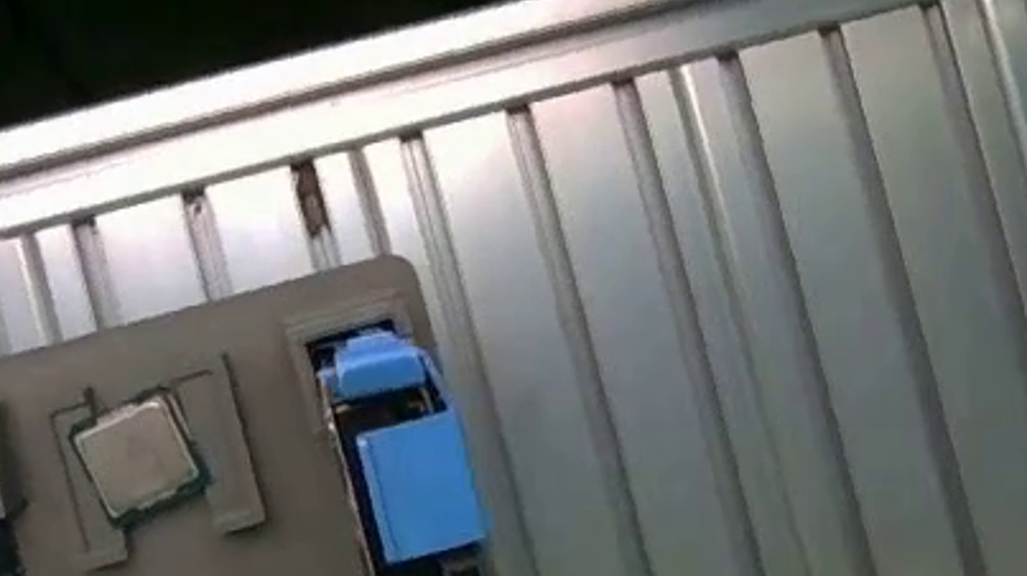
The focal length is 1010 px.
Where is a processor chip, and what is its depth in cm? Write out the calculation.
Pixel: (143, 465)
Edge pixels: (117, 410), (164, 508)
Size in pixels = √((164 - 117)² + (508 - 410)²) = 109 px
Real size ≈ 3.6 cm
Distance from the camera = focal length × real size / size in pixels = 1010 × 3.6 / 109 = 33.4 cm
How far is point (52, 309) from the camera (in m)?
0.355
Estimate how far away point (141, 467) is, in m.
0.332
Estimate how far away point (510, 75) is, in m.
0.362
